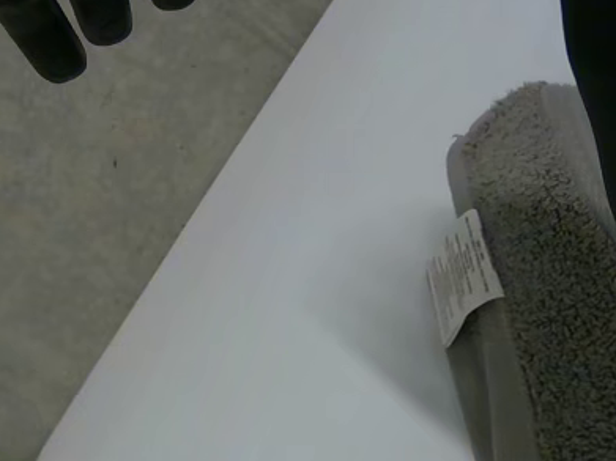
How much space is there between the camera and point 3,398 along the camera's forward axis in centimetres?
65.2

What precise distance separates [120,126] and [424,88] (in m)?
0.352

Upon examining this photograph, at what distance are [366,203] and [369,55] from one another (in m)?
0.176

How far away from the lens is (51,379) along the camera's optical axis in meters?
0.667

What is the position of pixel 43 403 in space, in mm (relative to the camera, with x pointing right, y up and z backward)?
(-290, -190, -669)

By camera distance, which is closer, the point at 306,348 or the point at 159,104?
the point at 306,348

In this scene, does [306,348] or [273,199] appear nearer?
[306,348]

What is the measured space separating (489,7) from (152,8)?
360 millimetres

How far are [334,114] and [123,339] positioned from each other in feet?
1.095

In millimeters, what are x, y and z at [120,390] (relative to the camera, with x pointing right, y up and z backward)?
(-176, -150, -574)

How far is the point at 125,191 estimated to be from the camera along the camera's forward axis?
25.59 inches

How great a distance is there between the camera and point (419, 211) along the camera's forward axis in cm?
34.1

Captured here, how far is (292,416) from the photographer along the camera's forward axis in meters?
0.336

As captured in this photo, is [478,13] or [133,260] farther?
[133,260]

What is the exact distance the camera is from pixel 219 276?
0.524m

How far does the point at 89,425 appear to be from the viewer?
594 millimetres

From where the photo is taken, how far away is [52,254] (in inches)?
25.06

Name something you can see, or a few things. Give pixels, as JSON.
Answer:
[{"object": "small white label", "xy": [463, 274]}]
